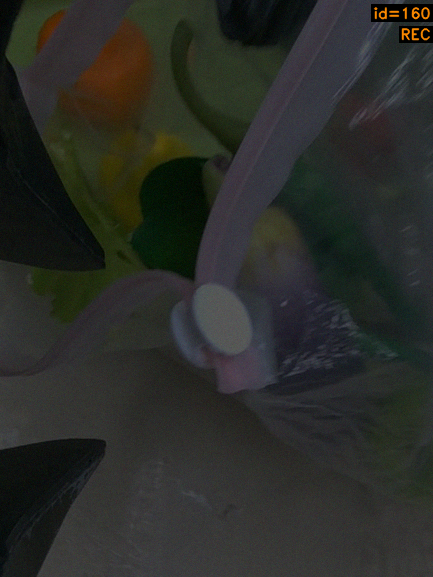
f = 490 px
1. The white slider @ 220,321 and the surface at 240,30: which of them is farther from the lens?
surface at 240,30
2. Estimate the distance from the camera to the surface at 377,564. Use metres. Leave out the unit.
0.316
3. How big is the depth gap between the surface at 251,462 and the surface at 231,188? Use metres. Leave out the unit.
0.223
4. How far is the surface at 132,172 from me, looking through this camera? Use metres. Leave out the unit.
0.324
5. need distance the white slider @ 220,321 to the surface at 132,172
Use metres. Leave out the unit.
0.245
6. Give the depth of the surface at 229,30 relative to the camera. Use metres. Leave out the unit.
0.135
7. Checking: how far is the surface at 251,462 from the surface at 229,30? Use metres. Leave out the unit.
0.270
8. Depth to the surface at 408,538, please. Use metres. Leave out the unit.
0.327
